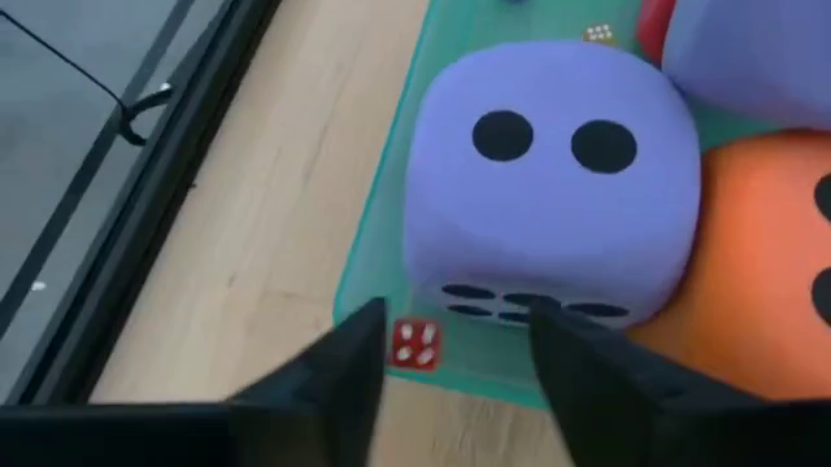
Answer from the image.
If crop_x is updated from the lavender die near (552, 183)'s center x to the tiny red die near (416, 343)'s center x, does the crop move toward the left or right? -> Left
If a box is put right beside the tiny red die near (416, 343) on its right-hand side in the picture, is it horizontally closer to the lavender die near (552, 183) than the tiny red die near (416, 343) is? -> Yes
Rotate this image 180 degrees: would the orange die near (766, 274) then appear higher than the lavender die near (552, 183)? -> Yes
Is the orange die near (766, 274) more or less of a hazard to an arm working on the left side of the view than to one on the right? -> Less
